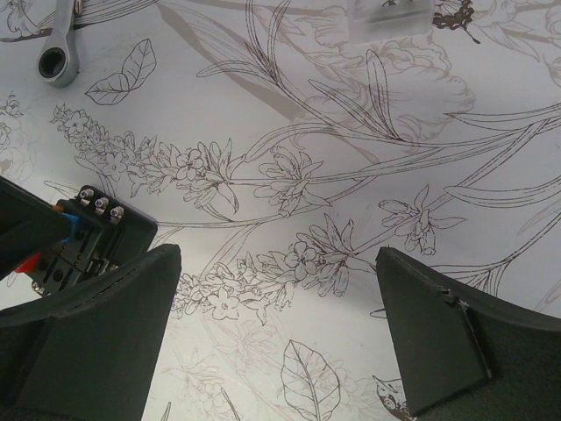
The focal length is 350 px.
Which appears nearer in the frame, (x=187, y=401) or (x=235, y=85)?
(x=187, y=401)

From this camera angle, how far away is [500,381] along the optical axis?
0.070 meters

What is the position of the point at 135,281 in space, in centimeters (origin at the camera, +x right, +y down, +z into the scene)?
(-4.3, 2.0, 10.1)

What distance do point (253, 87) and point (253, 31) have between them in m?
0.043

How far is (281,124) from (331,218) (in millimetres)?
70

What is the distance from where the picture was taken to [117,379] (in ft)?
0.297

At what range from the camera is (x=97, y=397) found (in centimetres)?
8.1

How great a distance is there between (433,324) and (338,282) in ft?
0.337

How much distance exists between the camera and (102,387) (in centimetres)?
8.3

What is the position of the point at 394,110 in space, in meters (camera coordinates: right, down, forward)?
(0.067, -0.061, 0.208)

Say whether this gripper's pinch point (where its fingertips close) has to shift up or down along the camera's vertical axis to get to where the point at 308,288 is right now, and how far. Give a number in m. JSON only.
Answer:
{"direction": "down", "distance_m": 0.027}

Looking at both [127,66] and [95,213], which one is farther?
[127,66]

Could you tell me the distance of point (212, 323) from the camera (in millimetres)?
216

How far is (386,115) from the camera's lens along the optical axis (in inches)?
8.21

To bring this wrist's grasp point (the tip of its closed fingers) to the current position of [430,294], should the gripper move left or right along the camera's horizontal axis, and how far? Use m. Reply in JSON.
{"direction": "right", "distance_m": 0.049}

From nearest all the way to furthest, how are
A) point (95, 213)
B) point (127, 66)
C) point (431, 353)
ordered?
point (431, 353) < point (95, 213) < point (127, 66)

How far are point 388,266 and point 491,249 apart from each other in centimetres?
8.5

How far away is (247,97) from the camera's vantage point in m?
0.234

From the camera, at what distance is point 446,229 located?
191 mm

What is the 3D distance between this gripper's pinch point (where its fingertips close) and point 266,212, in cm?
7.1

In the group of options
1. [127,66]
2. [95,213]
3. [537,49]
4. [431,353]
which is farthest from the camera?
[127,66]

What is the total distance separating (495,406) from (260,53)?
0.755 feet

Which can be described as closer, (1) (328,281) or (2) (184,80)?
(1) (328,281)

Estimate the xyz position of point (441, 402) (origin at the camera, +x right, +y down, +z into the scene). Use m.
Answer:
(0.043, 0.052, 0.093)

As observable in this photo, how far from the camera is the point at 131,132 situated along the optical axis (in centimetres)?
25.3

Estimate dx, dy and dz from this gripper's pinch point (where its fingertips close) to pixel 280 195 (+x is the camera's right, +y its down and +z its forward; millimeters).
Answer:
(4, -29, 69)

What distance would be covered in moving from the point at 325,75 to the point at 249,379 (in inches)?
7.67
